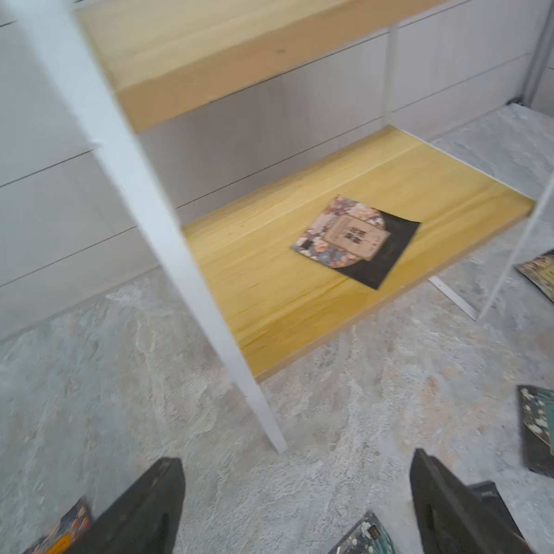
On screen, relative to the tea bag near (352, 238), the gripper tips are lower.
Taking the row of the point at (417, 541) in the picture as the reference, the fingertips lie above it.
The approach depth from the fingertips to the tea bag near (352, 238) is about 19.4 centimetres.
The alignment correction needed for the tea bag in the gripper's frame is 4.6 centimetres to the right and 0.5 centimetres up.
